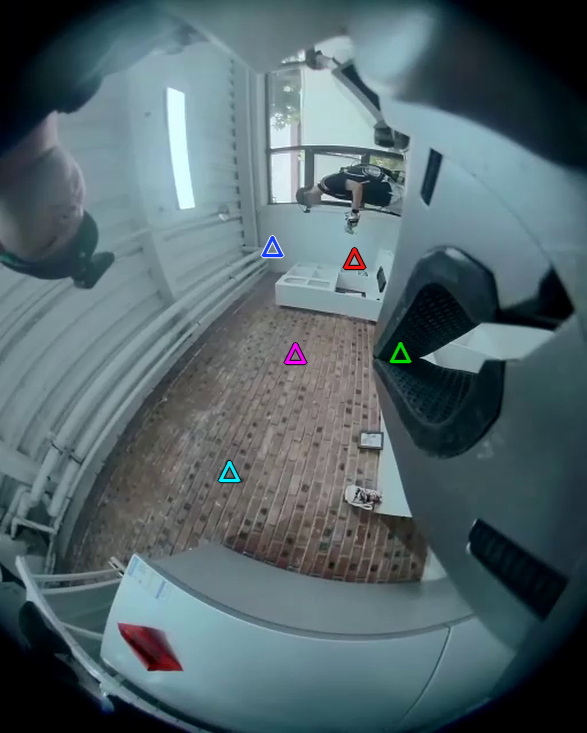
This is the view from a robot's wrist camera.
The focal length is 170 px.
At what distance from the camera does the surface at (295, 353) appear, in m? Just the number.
1.5
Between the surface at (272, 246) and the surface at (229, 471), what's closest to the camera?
surface at (229, 471)
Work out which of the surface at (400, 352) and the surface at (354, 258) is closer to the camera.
surface at (400, 352)
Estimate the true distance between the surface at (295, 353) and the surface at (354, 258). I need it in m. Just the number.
2.0
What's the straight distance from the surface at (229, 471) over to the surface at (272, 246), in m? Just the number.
3.1
